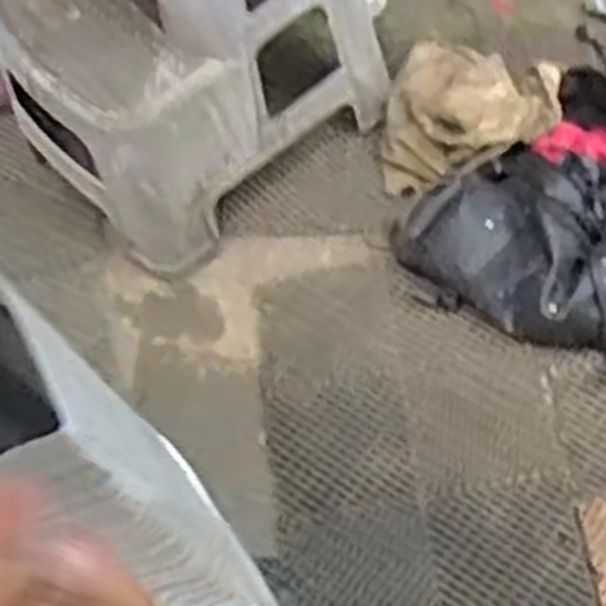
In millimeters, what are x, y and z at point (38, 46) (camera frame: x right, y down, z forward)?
(-366, -358, 1639)

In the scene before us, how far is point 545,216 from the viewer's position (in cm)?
155.3

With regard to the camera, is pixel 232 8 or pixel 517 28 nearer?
pixel 232 8

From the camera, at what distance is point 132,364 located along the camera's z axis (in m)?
1.71

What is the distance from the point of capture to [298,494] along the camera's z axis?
61.85 inches

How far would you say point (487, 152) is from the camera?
1.65m

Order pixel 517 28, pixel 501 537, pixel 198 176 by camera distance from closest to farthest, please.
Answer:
pixel 501 537 → pixel 198 176 → pixel 517 28

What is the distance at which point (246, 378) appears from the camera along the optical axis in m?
1.67

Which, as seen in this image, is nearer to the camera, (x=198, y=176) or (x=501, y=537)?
(x=501, y=537)

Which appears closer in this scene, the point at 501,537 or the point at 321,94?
the point at 501,537

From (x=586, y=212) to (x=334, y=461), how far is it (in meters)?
0.50

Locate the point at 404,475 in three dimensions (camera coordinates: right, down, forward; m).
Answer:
(0.142, 0.240, 1.552)

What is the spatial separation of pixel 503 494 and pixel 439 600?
0.561 feet

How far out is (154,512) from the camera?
0.49 metres

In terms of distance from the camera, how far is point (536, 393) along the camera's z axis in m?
1.58

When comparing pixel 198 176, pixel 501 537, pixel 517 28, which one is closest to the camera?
pixel 501 537

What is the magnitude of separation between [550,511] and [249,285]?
58.0 centimetres

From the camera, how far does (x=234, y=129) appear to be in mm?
1660

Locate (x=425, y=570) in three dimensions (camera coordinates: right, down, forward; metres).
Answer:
(0.162, 0.356, 1.475)

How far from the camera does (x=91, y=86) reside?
158.4 cm

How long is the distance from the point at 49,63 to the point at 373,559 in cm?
81.6

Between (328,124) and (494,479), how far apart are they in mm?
651

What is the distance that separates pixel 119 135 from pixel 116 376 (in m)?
0.37
